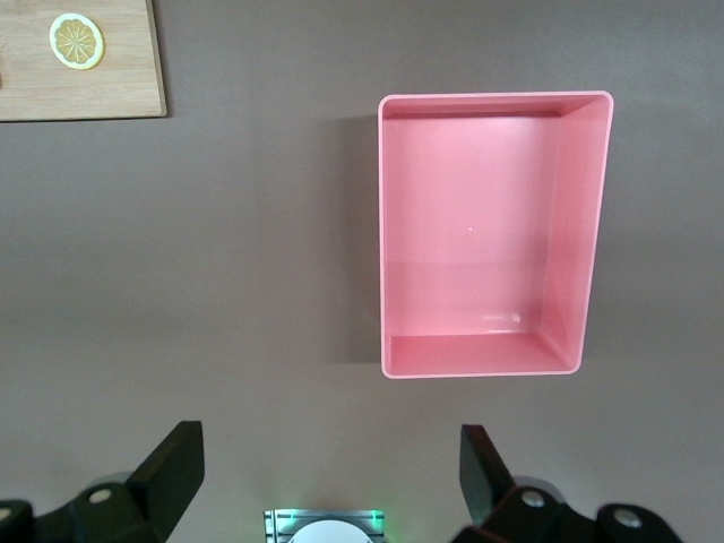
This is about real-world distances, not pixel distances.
Straight-line distance, the spot at pixel (132, 395) to the spot at pixel (585, 523)? A rough figure will do. Don't use digits. sixty-nine centimetres
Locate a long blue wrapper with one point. no long blue wrapper in view
Can the camera see the bin right now? True or false? true
Tell me the distance from the viewpoint to the spot at pixel (369, 492). A rough figure will do. Don't use digits. seventy centimetres
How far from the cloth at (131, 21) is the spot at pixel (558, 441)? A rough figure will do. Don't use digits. no cloth in this image
